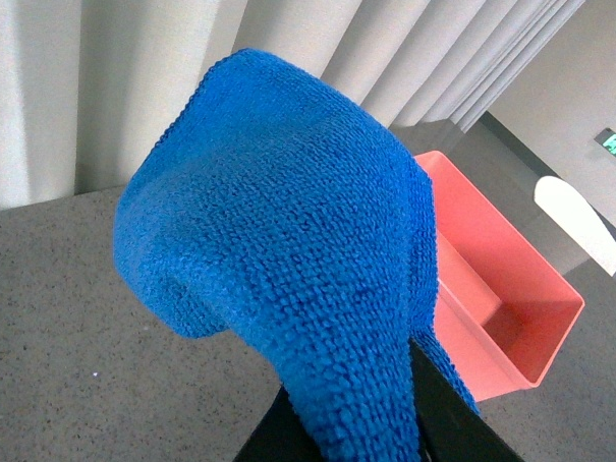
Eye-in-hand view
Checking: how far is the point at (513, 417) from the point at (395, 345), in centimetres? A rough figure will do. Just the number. 2
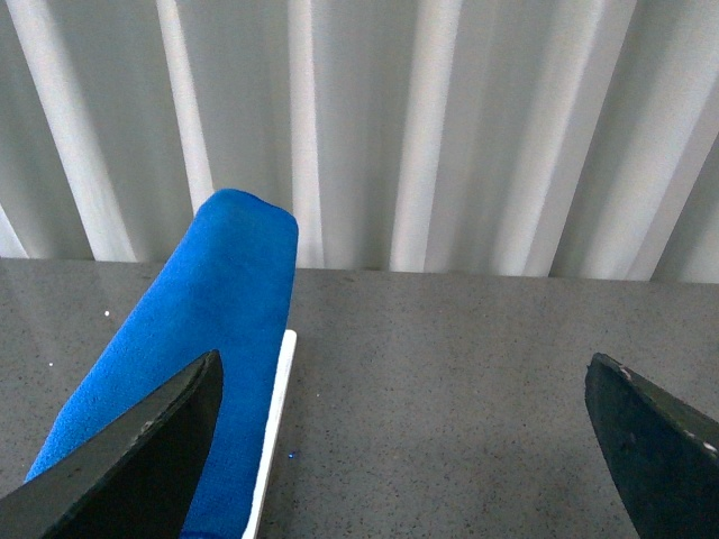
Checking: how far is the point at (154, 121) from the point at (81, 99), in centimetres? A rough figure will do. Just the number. 8
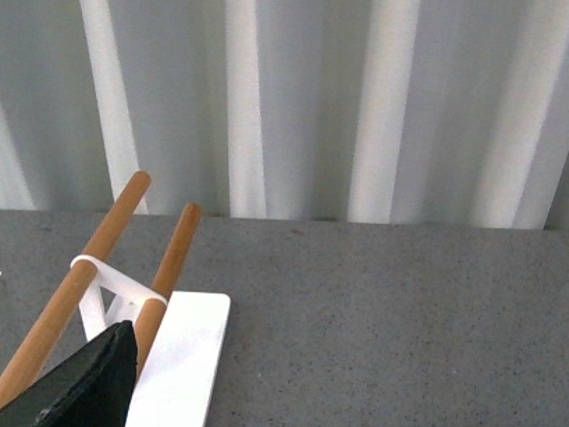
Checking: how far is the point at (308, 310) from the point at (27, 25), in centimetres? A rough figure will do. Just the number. 41
